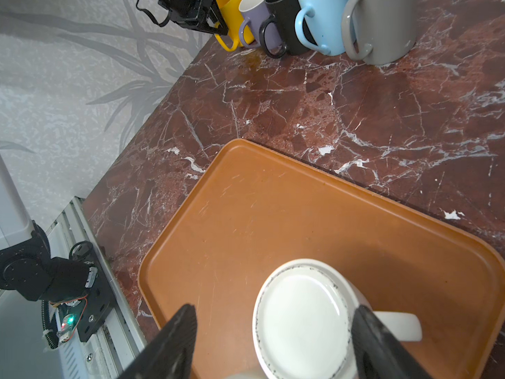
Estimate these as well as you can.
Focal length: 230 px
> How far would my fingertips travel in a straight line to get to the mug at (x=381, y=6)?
The mug at (x=381, y=6) is 0.335 m away.
